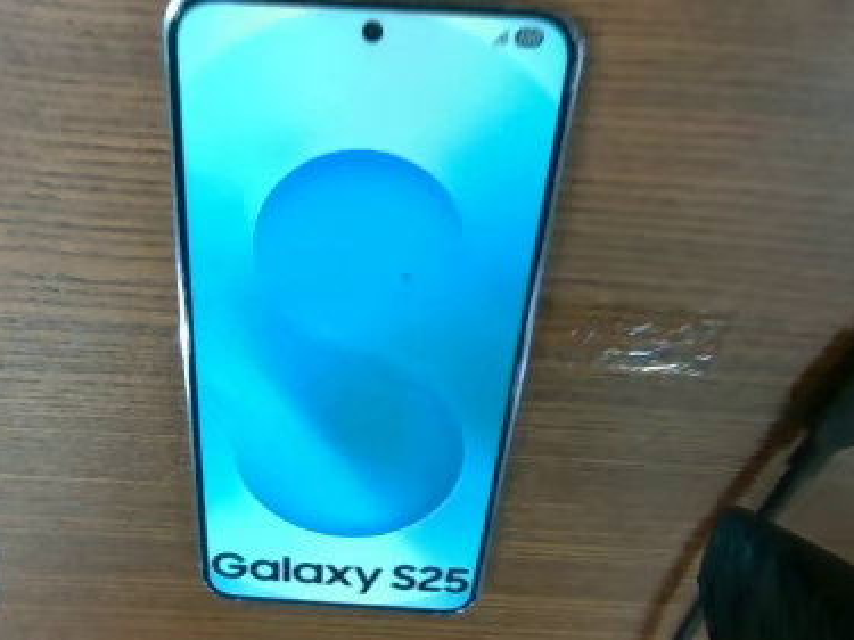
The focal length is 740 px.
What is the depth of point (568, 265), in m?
0.15
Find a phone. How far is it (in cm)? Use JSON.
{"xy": [370, 115], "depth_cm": 13.1}
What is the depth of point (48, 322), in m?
0.16
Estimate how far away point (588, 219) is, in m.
0.15
